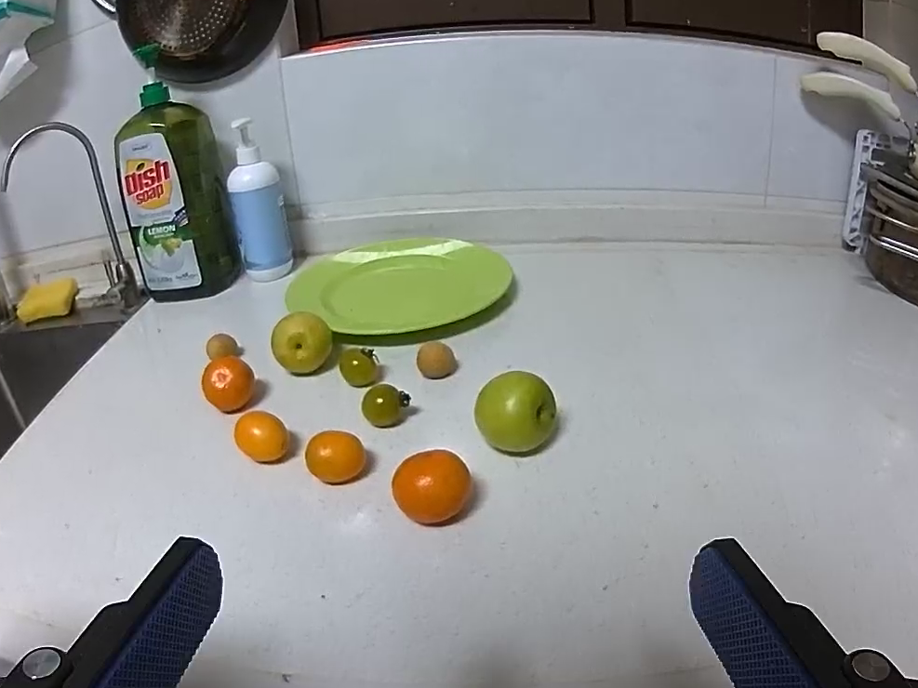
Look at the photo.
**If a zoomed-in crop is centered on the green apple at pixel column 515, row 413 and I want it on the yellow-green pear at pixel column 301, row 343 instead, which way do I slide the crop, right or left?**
left

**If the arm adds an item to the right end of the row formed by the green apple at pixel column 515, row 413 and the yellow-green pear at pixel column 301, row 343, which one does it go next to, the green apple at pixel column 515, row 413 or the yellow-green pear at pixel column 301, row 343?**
the green apple

